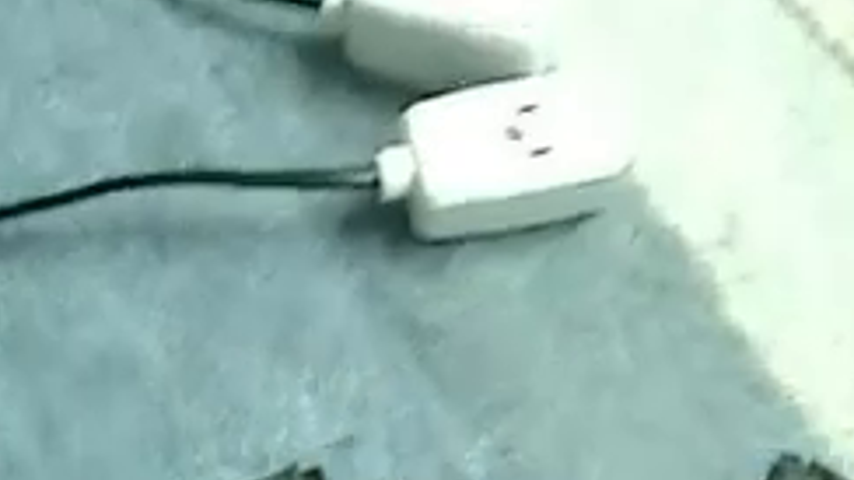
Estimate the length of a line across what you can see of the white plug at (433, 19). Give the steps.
True span: about 5.5 cm
Endpoints: (320, 19), (544, 19)
Span in pixels = 544 - 320 = 224 px
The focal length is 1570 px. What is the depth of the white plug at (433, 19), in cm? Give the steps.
Distance from the camera = focal length * true span / span in pixels = 1570 * 5.5 / 224 = 38.5 cm
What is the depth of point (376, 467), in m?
0.340
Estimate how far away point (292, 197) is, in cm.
36.6
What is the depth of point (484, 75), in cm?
37.3
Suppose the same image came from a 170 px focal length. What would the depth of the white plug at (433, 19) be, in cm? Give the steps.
Distance from the camera = focal length * true span / span in pixels = 170 * 5.5 / 224 = 4.2 cm
